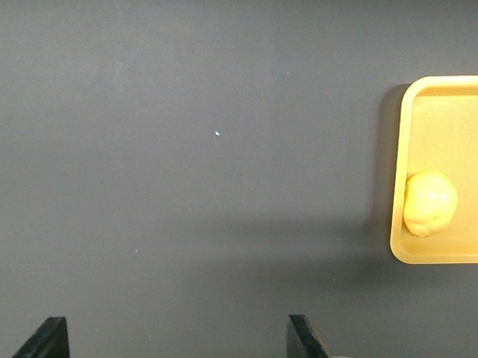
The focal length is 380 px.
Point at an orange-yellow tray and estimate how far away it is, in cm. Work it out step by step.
Position in the image: (454, 127)
Edges: (449, 76), (449, 262)
Apparent size = 262 − 76 = 186 px
Real size ≈ 26.3 cm
Depth = focal length × real size ÷ apparent size = 380 × 26.3 ÷ 186 = 53.7 cm
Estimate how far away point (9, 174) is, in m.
0.554
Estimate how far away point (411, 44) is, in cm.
51.4
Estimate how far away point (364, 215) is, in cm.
56.2
